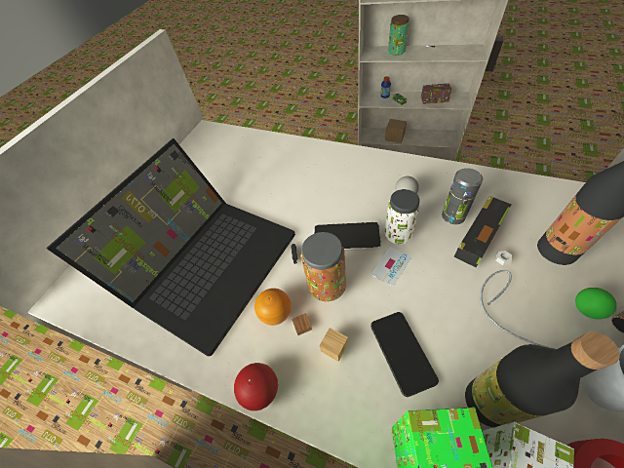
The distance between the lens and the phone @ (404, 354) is 58.8 cm.
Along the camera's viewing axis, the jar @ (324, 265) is 55.6 cm out.
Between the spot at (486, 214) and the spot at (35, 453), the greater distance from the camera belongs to the spot at (35, 453).
